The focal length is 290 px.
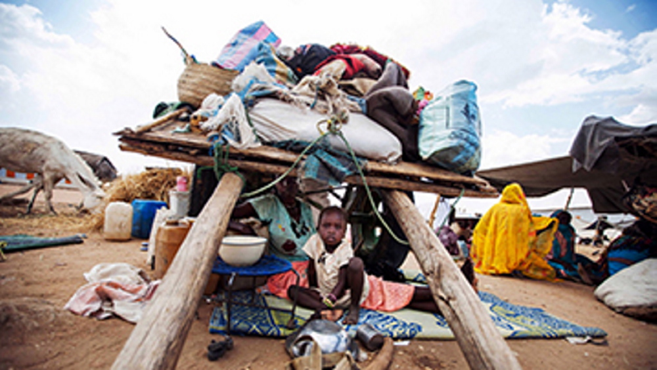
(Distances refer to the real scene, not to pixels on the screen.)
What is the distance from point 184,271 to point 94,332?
4.22ft

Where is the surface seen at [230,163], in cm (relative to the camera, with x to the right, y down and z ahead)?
(-71, -16, 213)

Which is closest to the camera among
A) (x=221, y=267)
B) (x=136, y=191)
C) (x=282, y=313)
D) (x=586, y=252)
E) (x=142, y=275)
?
(x=221, y=267)

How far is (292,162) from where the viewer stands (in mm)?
2270

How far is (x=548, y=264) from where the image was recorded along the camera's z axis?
6105 millimetres

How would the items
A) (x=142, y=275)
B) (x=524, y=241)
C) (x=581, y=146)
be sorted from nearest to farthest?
(x=142, y=275), (x=581, y=146), (x=524, y=241)

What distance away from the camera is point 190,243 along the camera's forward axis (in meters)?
1.51

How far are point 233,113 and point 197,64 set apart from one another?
101cm

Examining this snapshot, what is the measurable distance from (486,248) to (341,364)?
17.6ft

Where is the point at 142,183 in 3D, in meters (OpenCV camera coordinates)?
(-4.54, -0.04, 7.15)

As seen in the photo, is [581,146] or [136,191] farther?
[136,191]

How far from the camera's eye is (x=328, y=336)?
1.89 meters

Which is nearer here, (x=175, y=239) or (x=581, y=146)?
(x=175, y=239)

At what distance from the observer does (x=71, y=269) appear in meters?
3.29

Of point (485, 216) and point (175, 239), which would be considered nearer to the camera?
point (175, 239)

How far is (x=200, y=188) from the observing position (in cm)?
368

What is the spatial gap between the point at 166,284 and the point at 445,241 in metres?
6.71

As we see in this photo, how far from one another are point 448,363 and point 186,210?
149 inches

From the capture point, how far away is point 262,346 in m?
2.05

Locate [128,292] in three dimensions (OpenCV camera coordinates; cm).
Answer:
(-174, 93, 254)

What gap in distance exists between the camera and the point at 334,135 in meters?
2.31

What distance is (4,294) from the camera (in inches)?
93.4

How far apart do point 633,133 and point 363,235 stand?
13.0 feet
